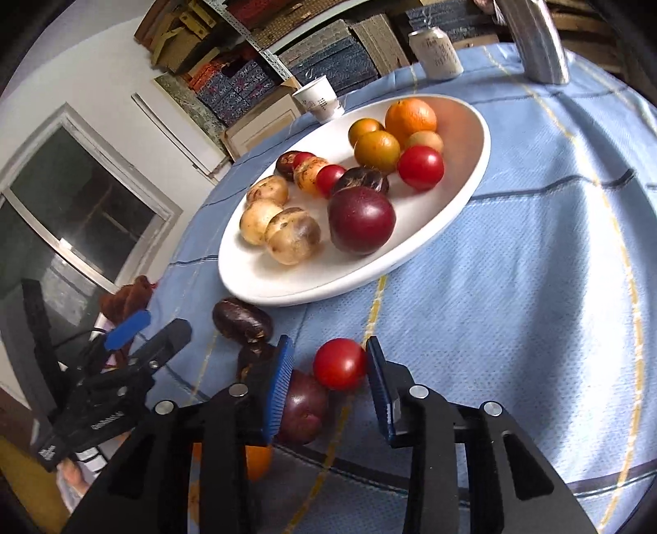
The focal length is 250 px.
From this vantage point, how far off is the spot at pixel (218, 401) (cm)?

7.0 centimeters.

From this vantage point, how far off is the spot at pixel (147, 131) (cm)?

99.6 centimeters.

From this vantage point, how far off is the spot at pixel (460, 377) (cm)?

9.5 centimeters.

